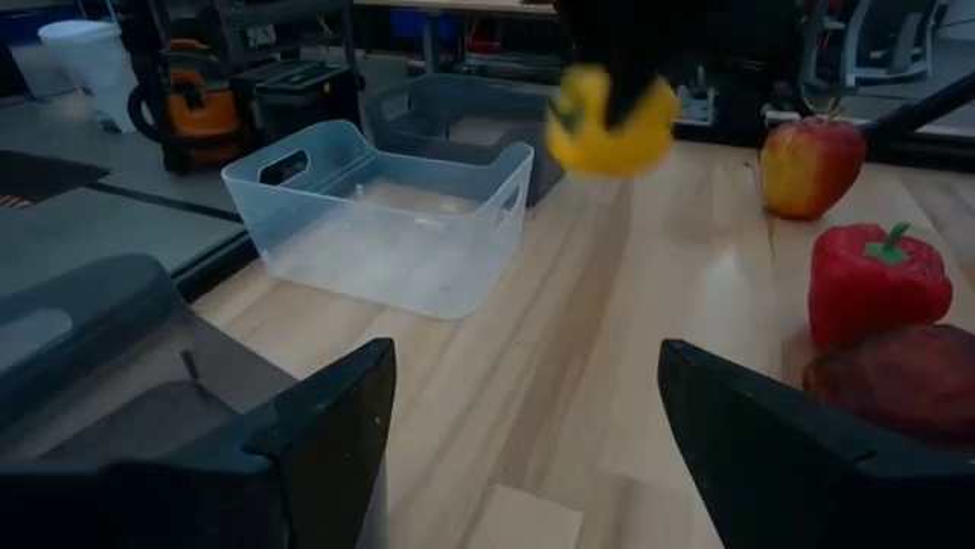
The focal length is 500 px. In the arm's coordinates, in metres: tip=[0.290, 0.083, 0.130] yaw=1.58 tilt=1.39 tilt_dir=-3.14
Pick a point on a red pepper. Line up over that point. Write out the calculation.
Red pepper: at (878, 281)
Going straight down, the gripper lands: below the image
Offset right in the image ≈ 0.193 m
Offset up in the image ≈ 0.135 m
Image right, in the arm's axes = (cos(yaw), sin(yaw)) = (cos(1.58), sin(1.58)) = (-0.009, 1.000)
Image up, in the arm's axes = (-sin(yaw), cos(yaw)) = (-1.000, -0.009)
Move = offset right × image right + offset up × image up = 0.193 × (-0.009, 1.000) + 0.135 × (-1.000, -0.009) = (-0.137, 0.192) m
Target = tip + move = (0.290, 0.083) + (-0.137, 0.192) = (0.153, 0.275) m
Distance to move = √((-0.137)² + 0.192²) = 0.236 m
Lined up to begin with (within 0.02 m)? 0.236 ≥ 0.02, so no
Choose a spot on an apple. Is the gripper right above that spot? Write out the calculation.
Apple: at (814, 151)
Going straight down, the gripper lands: below the image
Offset right in the image ≈ 0.258 m
Offset up in the image ≈ 0.318 m
Image right, in the arm's axes = (cos(yaw), sin(yaw)) = (cos(1.58), sin(1.58)) = (-0.009, 1.000)
Image up, in the arm's axes = (-sin(yaw), cos(yaw)) = (-1.000, -0.009)
Move = offset right × image right + offset up × image up = 0.258 × (-0.009, 1.000) + 0.318 × (-1.000, -0.009) = (-0.320, 0.255) m
Target = tip + move = (0.290, 0.083) + (-0.320, 0.255) = (-0.030, 0.338) m
Distance to move = √((-0.320)² + 0.255²) = 0.409 m
Lined up (within 0.02 m)? 0.409 ≥ 0.02, so no
